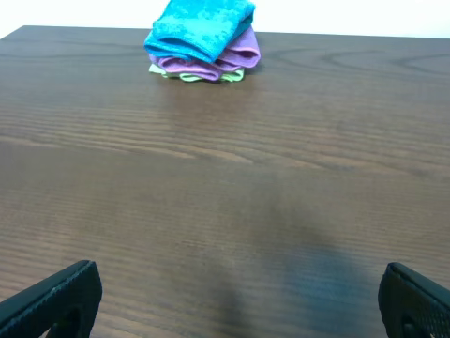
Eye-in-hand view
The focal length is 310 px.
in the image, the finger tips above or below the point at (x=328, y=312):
above
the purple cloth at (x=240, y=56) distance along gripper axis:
0.380 meters
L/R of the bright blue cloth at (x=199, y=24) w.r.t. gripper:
left
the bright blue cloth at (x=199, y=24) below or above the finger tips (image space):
above
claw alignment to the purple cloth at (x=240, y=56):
0.004 meters to the right; 0.027 meters up
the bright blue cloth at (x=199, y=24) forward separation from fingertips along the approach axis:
0.360 meters
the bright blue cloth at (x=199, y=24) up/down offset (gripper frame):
0.068 meters up
